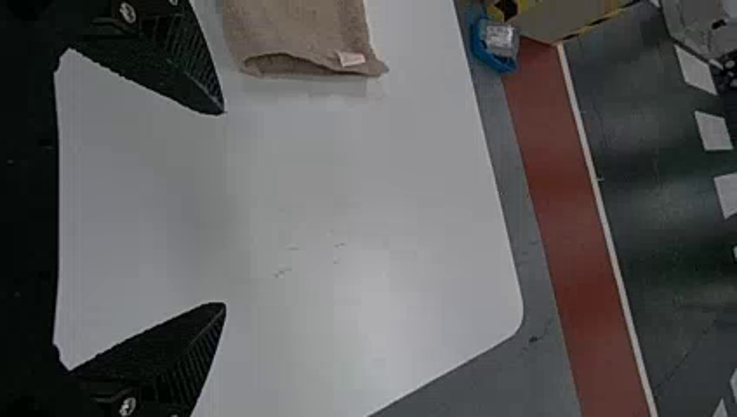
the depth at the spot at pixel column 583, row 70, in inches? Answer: 118.0
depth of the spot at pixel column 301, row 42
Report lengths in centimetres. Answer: 34.0
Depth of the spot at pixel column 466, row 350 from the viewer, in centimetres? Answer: 41.7
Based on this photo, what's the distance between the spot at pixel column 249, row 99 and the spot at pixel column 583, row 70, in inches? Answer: 132.5
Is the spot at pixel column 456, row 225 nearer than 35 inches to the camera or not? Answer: Yes
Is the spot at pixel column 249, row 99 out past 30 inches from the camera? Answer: No
